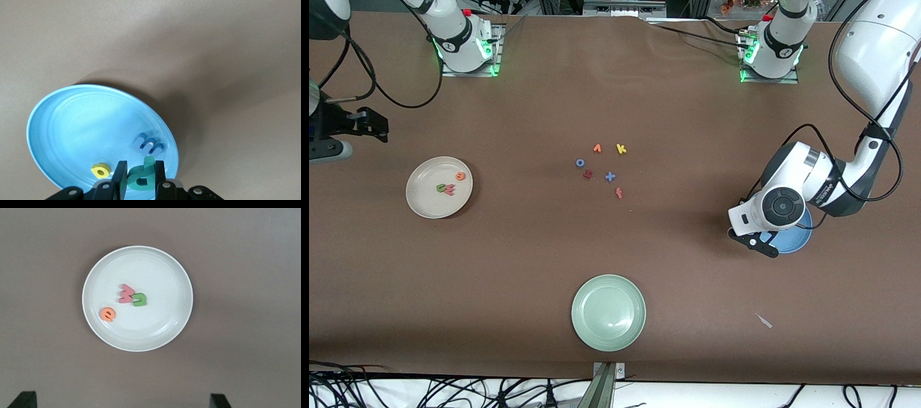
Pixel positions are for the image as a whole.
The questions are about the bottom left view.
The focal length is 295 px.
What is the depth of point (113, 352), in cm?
57.6
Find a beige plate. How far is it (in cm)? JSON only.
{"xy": [161, 272], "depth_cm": 53.1}
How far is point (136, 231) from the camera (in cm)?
51.8
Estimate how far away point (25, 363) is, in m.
0.573
